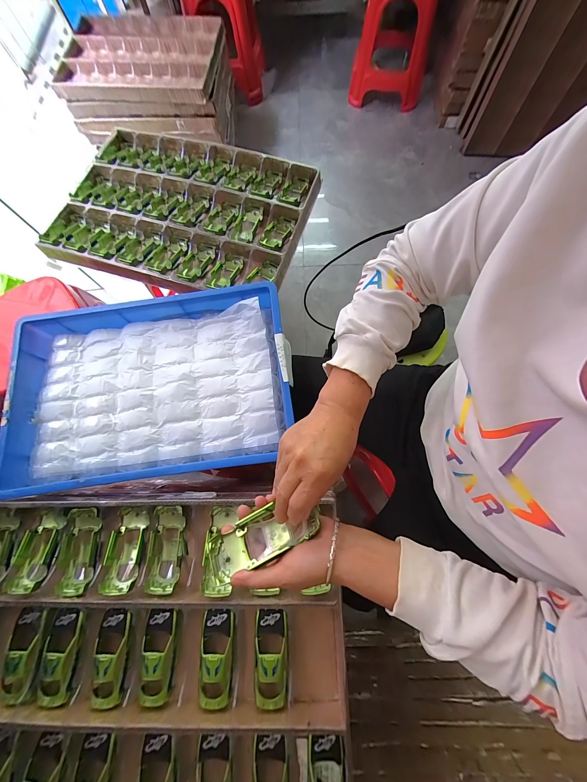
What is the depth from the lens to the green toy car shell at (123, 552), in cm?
45.9
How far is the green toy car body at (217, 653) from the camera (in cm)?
41.0
